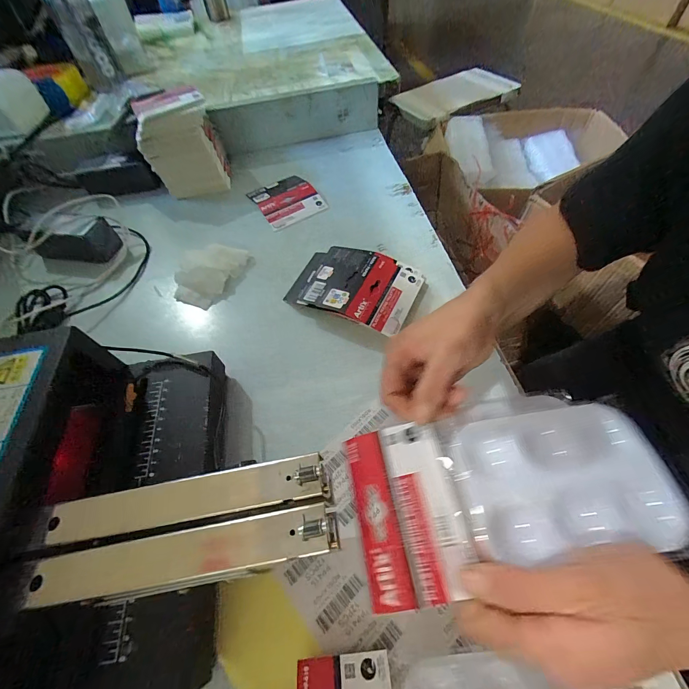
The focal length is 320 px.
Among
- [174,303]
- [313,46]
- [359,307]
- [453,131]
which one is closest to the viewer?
[359,307]

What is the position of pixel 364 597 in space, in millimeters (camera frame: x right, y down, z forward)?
(16, 200, 250)

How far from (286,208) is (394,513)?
482 millimetres

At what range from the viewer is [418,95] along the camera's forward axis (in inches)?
42.67

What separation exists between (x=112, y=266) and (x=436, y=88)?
121.6cm

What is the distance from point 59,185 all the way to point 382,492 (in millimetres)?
799

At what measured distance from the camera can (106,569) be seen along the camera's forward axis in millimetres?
184

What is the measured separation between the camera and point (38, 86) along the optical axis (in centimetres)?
64.5

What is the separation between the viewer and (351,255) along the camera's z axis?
41.8 cm

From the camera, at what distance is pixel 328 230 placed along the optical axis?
1.635 feet

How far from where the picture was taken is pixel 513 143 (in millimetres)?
1025

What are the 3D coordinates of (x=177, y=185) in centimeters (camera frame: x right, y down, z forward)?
(-29.5, -28.1, 56.0)

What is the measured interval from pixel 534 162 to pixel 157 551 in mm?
1324

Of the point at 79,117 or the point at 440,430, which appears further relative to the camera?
the point at 79,117

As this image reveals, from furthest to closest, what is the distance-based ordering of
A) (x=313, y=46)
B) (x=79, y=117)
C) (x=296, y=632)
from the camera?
(x=313, y=46)
(x=79, y=117)
(x=296, y=632)

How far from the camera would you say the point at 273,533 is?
181mm

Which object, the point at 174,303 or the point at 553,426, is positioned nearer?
the point at 553,426

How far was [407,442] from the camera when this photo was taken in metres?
0.218

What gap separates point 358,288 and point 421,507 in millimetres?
254

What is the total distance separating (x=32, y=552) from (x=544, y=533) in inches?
12.07

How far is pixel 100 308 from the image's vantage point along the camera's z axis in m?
0.438

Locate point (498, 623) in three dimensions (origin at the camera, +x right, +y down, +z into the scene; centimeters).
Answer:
(7.6, 13.8, 15.6)

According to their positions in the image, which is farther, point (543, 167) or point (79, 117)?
point (543, 167)
